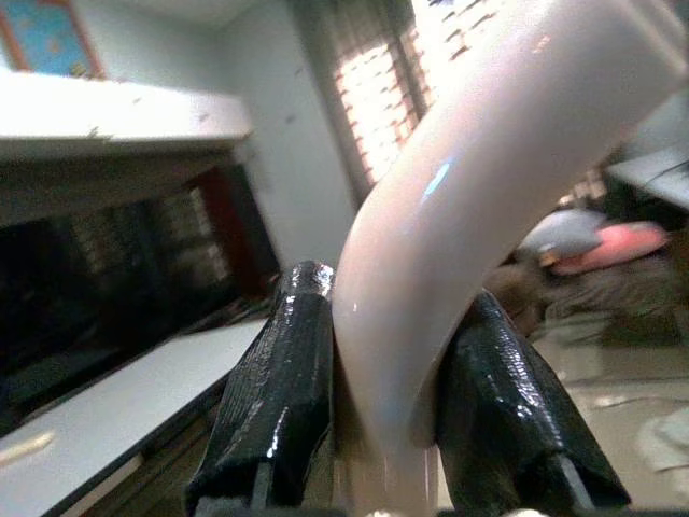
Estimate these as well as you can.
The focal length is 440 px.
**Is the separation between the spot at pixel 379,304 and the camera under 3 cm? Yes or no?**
No.

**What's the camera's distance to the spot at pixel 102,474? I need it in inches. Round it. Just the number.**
30

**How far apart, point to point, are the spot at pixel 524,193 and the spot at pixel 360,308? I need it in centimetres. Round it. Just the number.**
3

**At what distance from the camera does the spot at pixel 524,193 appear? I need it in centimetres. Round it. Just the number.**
6

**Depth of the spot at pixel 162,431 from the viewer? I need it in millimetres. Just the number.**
839

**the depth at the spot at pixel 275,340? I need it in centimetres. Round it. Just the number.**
6

